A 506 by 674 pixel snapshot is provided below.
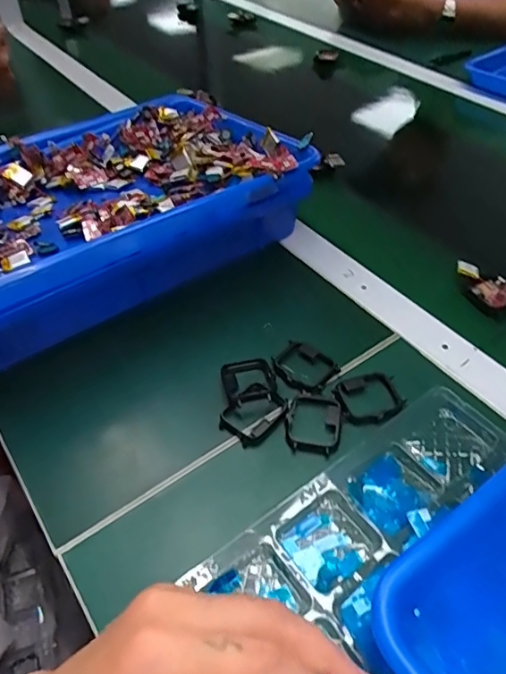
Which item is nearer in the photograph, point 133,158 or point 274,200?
point 274,200

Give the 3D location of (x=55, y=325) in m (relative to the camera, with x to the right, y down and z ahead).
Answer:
(-0.156, -0.009, 0.411)

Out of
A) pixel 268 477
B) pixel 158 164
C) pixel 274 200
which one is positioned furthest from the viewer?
pixel 158 164

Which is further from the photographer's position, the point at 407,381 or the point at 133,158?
the point at 133,158

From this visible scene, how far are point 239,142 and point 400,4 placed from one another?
2.010ft

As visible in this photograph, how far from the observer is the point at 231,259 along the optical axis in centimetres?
47.8

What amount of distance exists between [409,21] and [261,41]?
0.334 meters

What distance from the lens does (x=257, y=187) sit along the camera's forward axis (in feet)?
1.369

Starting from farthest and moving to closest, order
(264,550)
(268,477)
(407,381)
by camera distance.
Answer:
1. (407,381)
2. (268,477)
3. (264,550)

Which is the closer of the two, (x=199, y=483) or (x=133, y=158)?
(x=199, y=483)

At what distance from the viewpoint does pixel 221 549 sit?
295 millimetres

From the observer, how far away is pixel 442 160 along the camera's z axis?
152.6 centimetres

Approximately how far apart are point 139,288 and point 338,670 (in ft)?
1.035

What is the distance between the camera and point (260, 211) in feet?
1.475

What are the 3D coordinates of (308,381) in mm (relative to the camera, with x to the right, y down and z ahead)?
(42, 33, 393)

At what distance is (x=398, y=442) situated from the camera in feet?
1.128

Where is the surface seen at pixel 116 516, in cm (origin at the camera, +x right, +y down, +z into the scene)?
(-8.6, 11.3, 32.7)

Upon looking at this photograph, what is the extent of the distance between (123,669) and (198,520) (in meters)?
0.143

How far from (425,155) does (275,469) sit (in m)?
1.434

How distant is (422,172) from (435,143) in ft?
0.302

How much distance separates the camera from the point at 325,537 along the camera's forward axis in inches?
12.36

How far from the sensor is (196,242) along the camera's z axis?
1.406ft

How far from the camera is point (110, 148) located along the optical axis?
52.2cm
